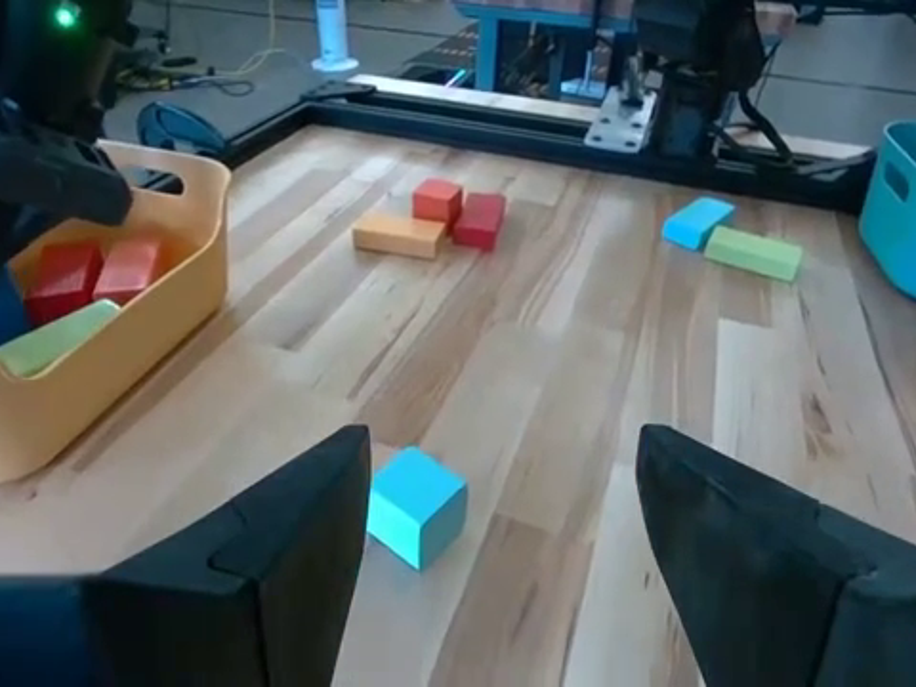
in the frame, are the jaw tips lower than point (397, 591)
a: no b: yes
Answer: a
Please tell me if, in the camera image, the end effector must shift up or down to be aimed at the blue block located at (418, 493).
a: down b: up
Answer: a
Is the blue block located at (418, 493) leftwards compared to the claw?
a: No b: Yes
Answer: b
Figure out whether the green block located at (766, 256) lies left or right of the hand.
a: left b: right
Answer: b
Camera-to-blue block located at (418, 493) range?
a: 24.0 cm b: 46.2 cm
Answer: a
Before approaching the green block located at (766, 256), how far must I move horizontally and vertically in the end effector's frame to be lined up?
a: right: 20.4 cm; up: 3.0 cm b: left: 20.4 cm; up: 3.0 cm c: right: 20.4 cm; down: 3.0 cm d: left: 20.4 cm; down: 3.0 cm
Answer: c
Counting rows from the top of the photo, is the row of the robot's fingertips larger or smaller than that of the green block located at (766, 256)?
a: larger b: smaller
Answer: a
